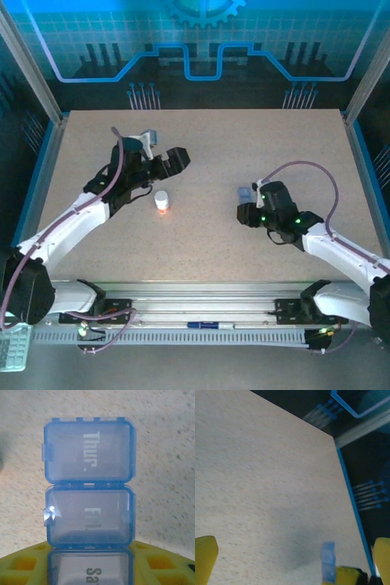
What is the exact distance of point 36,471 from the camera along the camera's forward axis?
0.821 feet

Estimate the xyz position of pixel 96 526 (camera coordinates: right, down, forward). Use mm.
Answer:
(0, 17, 69)

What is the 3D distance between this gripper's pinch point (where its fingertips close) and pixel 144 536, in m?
0.102

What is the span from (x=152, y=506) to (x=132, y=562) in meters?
0.121

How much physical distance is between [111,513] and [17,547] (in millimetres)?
216

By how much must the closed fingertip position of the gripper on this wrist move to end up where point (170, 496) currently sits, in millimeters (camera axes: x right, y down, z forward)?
(84, -26, 85)

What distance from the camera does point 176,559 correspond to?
68 millimetres

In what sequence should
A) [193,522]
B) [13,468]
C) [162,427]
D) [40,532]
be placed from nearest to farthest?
[193,522] < [162,427] < [40,532] < [13,468]

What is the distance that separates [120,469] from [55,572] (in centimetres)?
5.5

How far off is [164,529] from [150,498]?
0.036 m

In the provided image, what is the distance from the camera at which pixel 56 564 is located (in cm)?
6.9

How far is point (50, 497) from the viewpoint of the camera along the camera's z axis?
6.8cm

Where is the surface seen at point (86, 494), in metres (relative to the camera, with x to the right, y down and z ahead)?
(-0.005, 0.003, 0.068)

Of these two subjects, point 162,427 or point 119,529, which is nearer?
point 119,529

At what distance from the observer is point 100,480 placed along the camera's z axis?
0.069m

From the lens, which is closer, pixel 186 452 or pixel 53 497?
pixel 53 497

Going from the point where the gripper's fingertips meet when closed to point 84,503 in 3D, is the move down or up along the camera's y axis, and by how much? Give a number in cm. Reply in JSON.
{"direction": "up", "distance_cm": 2.9}

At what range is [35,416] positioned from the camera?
11.08 inches

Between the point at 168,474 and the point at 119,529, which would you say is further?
the point at 168,474

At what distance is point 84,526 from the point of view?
0.069m

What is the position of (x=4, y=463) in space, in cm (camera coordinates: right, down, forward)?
(-17.0, -4.5, 28.0)

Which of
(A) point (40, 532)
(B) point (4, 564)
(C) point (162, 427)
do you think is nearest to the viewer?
(B) point (4, 564)

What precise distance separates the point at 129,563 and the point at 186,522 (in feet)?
0.399

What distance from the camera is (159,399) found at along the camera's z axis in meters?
0.210

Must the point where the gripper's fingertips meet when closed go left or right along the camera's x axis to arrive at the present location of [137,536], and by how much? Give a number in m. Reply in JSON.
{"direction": "right", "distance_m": 0.048}

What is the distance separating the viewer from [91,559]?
6.9 cm
